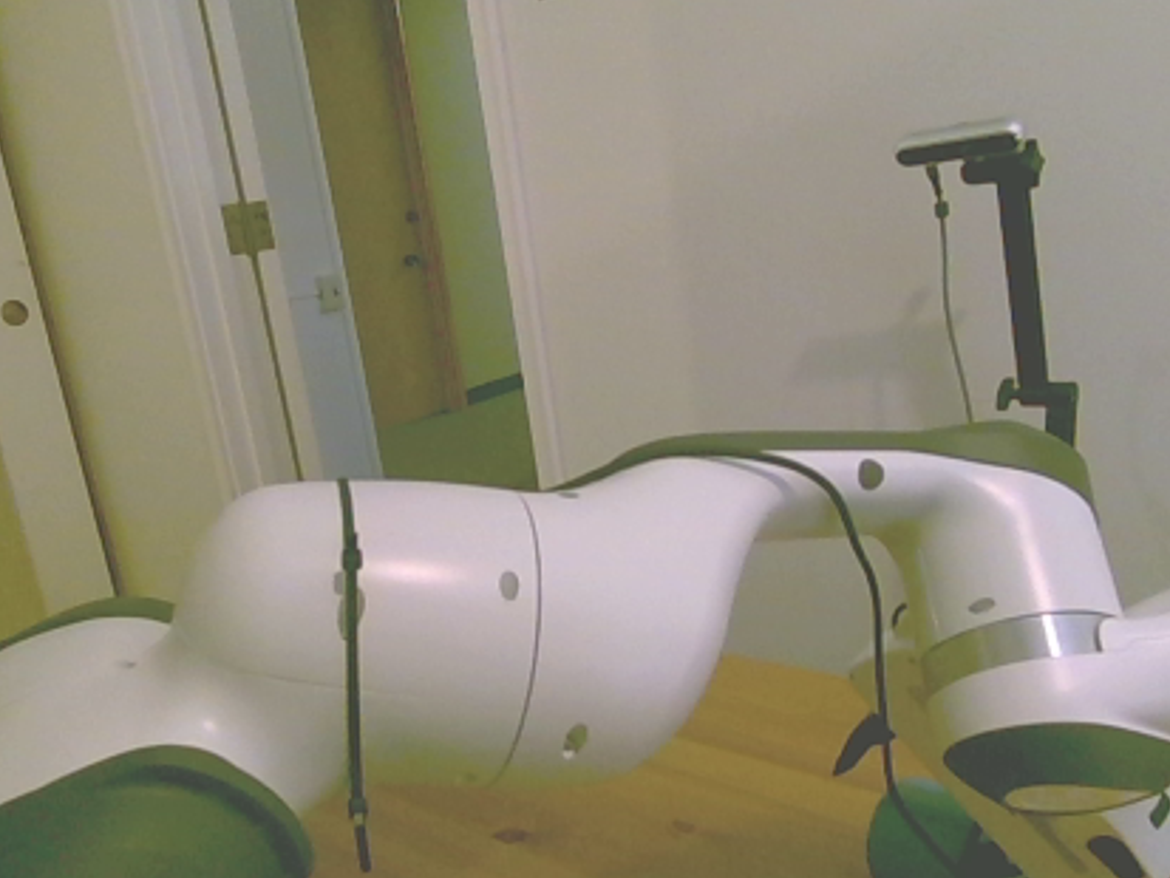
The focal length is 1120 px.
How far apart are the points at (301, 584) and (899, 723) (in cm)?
43.7
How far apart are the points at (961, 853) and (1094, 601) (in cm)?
29.9
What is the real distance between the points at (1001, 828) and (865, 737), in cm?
9.7
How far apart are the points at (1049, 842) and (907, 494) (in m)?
0.260
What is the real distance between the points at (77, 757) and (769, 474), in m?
0.274
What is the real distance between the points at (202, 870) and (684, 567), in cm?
18.5
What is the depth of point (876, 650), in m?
0.656
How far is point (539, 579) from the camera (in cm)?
37.2
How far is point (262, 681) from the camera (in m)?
0.345
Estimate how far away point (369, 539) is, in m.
0.362
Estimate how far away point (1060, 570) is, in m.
0.487
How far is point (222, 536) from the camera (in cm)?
35.9
